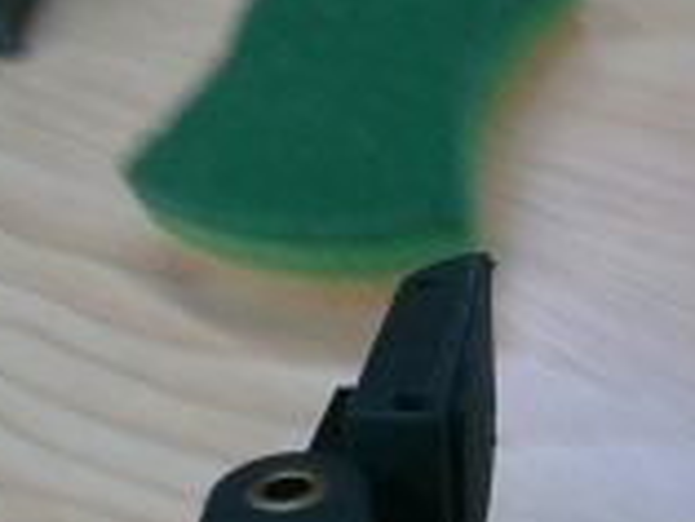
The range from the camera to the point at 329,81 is 21.0 cm.
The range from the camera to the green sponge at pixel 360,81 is 20.7 cm.
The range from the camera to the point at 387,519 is 7.8 cm.
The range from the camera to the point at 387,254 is 18.8 cm.
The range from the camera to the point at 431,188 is 18.5 cm.
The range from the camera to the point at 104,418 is 20.8 cm.
